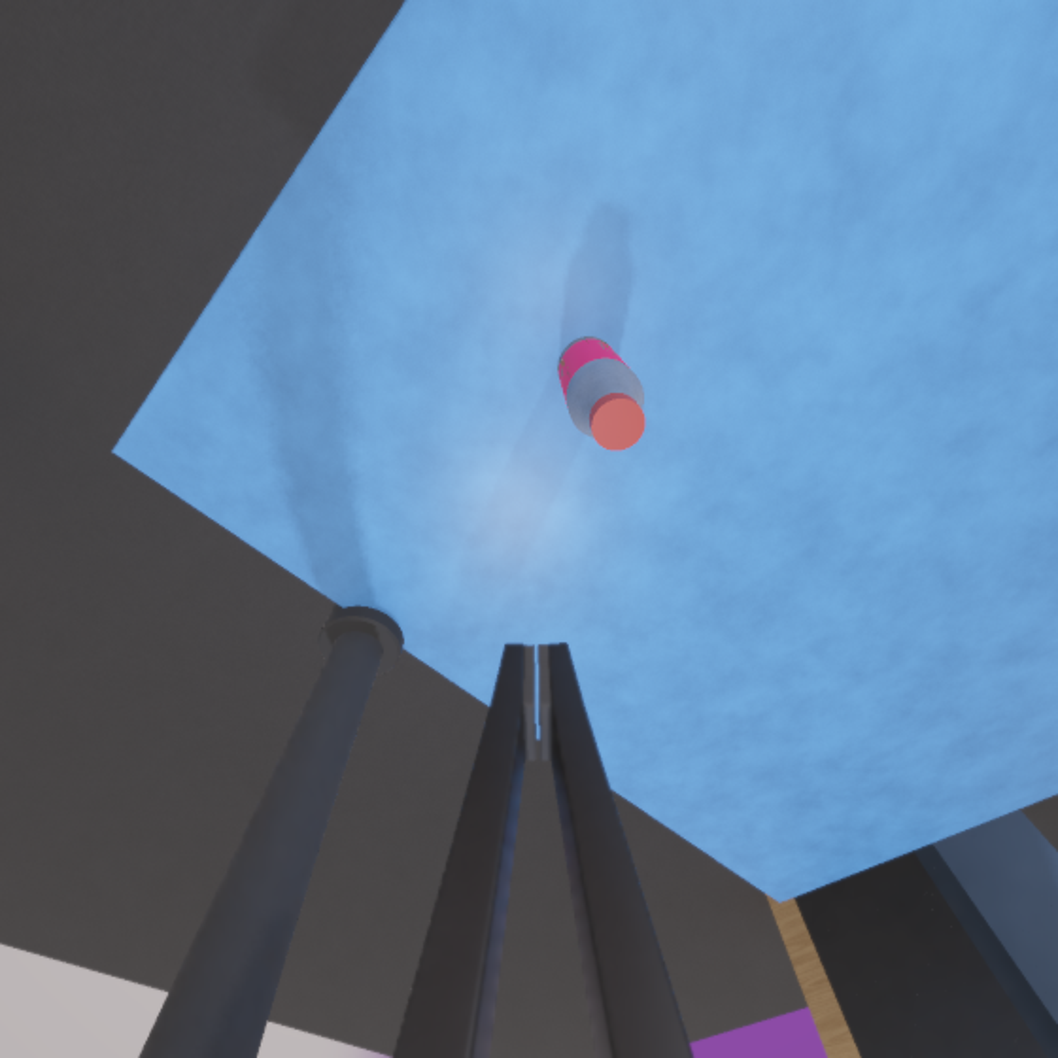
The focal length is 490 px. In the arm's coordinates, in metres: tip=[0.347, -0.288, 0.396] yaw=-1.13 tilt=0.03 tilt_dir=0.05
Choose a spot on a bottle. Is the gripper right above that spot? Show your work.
Bottle: pixel (601, 386)
Going straight down, the gripper lands at: (526, 361)
Error right in the image ≈ 0.043 m
Error up in the image ≈ 0.009 m (as if seen from straight overhead; perspective puts the point's pixel below the landing spot)
Image right, in the arm's axes = (cos(yaw), sin(yaw)) = (cos(-1.13), sin(-1.13)) = (0.427, -0.904)
Image up, in the arm's axes = (-sin(yaw), cos(yaw)) = (0.904, 0.427)
Move = error right · image right + error up · image up = 0.043 · (0.427, -0.904) + 0.009 · (0.904, 0.427) = (0.026, -0.035) m
Target = tip + move = (0.347, -0.288) + (0.026, -0.035) = (0.373, -0.323) m
Distance to move = √(0.026² + (-0.035)²) = 0.044 m
Lined up (within 0.02 m)? 0.044 ≥ 0.02, so no
